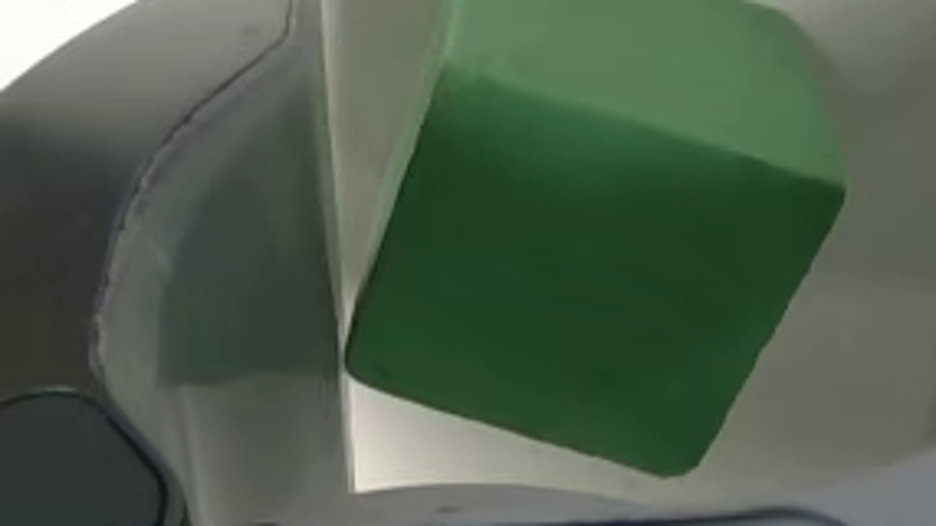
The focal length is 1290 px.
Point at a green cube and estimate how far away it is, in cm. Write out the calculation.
Position in the image: (599, 198)
Edges: (410, 151), (807, 268)
Apparent size = √((807 - 410)² + (268 - 151)²) = 414 px
Real size ≈ 3.9 cm
Depth = focal length × real size / apparent size = 1290 × 3.9 / 414 = 12.2 cm
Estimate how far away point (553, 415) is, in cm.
13.0
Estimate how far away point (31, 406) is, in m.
0.073
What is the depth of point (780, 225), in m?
0.118
